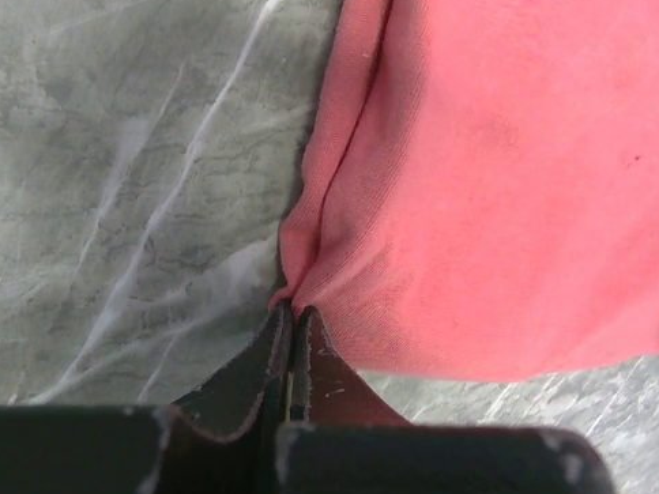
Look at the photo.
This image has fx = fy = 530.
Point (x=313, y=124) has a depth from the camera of 136 mm.
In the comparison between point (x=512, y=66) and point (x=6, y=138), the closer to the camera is point (x=6, y=138).
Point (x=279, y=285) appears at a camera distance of 149 mm.
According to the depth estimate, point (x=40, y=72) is 101 mm from the camera.
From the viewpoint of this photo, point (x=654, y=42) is 171 mm away.
